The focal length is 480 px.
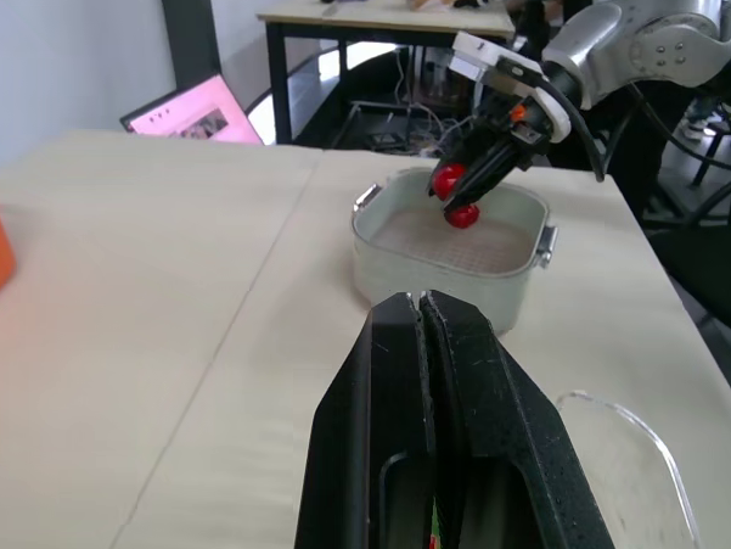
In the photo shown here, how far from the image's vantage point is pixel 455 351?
70mm

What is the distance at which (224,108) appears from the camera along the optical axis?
1034 mm

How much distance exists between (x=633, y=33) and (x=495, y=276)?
7.90 inches

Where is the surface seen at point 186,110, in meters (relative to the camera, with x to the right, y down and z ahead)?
(-0.355, -0.327, 0.952)

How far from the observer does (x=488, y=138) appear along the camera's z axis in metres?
0.367

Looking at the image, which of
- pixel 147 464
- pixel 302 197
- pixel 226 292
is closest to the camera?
pixel 147 464

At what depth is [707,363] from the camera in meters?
0.378

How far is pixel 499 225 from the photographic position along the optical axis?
1.451 feet

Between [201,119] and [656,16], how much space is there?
0.854 m

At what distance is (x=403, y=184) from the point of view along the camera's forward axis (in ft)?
1.471

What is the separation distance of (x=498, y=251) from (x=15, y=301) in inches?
16.46

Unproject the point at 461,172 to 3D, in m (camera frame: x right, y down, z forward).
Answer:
(0.077, -0.082, 0.382)

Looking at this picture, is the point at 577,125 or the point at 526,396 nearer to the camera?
the point at 526,396

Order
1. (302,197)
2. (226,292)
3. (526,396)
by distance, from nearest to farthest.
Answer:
(526,396)
(226,292)
(302,197)

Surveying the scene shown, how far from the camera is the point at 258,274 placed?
0.448 meters

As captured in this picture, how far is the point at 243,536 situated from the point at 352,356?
23.9 centimetres

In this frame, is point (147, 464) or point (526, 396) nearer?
point (526, 396)

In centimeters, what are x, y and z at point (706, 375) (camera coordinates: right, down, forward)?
(26.6, 7.9, 36.7)

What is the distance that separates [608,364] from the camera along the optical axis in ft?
1.216

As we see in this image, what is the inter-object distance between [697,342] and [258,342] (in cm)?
36.4

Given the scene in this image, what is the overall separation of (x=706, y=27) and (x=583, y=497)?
378 mm

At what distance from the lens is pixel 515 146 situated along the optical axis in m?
0.358

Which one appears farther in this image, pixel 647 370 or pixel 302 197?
pixel 302 197
